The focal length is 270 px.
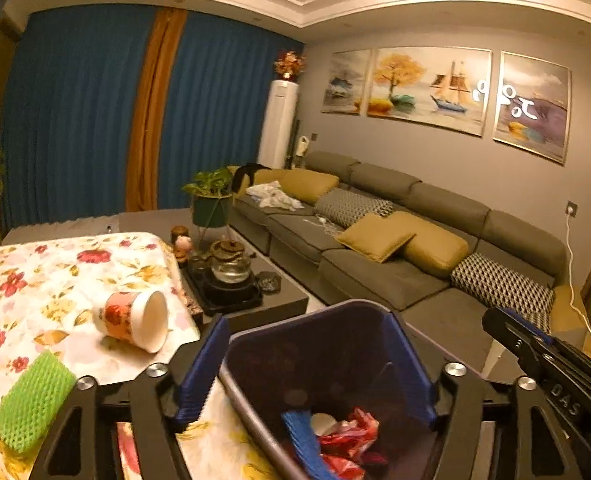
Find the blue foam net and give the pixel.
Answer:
(320, 466)

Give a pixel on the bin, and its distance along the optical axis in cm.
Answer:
(354, 317), 34.3 cm

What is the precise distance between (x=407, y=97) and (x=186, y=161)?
7.829ft

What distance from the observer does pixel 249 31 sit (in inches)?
99.96

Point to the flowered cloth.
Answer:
[45, 277]

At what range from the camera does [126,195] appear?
2.54 metres

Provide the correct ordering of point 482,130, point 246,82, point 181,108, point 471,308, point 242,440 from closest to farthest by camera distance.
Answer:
1. point 242,440
2. point 471,308
3. point 482,130
4. point 181,108
5. point 246,82

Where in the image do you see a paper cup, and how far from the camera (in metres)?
[134,319], 0.238 metres

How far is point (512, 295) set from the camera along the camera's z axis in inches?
42.85

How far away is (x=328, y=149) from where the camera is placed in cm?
291.0

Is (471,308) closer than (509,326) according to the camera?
No

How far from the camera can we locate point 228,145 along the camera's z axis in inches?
118.99

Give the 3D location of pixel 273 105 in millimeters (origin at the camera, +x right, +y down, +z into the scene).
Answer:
(-281, -1622, 2971)

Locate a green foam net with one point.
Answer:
[31, 406]

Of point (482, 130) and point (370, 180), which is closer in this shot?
point (482, 130)

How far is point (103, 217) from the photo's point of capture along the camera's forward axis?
234.4 centimetres

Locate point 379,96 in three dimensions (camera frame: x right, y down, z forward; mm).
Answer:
(797, -1409, 2275)

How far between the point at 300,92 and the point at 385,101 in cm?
138.2

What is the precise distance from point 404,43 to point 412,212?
1.70 metres

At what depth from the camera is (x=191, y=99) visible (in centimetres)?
255.1

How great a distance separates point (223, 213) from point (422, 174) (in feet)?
5.51

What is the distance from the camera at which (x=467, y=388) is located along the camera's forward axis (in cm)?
6.0
